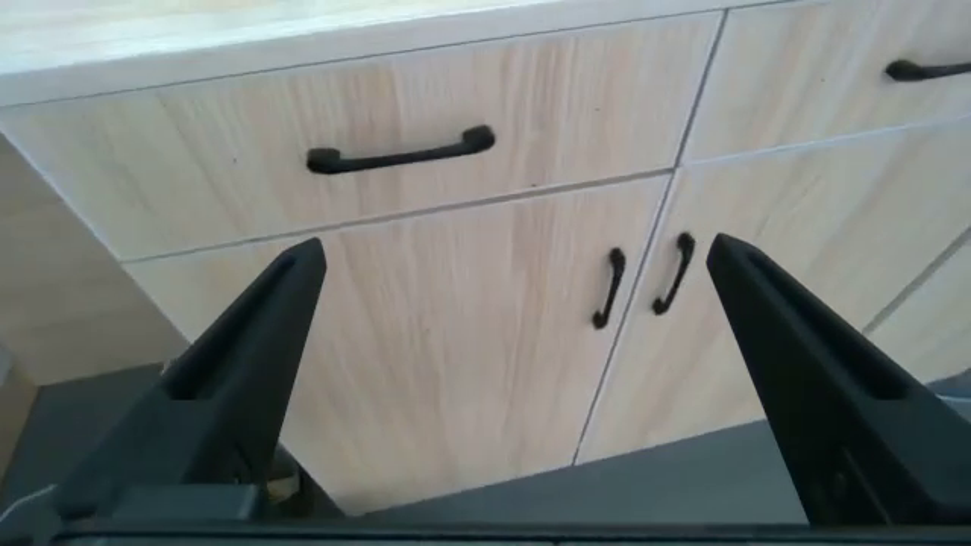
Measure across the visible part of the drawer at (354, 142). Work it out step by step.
True size ≈ 43.9 cm
Opposite edges: (55, 186), (695, 94)
Size in the image = √((695 - 55)² + (186 - 94)²) = 647 px
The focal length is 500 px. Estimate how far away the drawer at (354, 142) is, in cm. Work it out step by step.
Depth = focal length · true size / size in the image = 500 · 43.9 / 647 = 33.9 cm
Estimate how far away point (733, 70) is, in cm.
37.1
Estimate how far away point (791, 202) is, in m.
0.548
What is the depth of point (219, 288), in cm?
41.9
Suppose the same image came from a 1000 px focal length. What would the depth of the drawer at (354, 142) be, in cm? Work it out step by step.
Depth = focal length · true size / size in the image = 1000 · 43.9 / 647 = 67.9 cm
